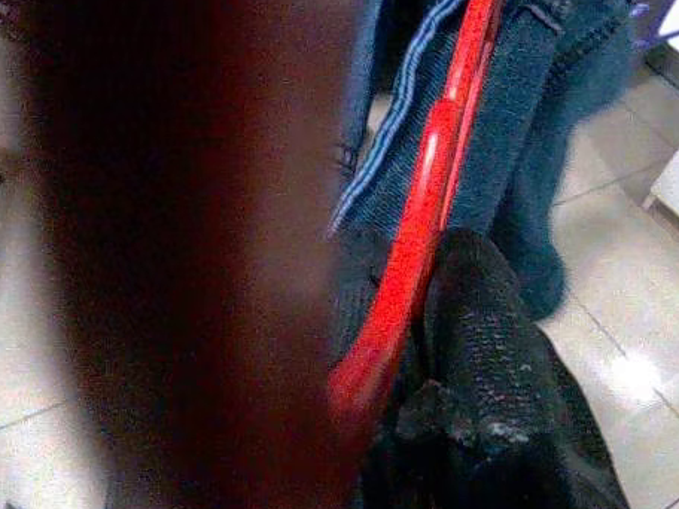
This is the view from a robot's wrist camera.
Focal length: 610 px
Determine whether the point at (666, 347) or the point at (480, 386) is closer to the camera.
point at (480, 386)
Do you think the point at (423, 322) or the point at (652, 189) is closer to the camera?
point at (423, 322)
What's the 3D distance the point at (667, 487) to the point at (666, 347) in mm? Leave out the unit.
256
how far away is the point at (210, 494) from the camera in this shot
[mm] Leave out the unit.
69
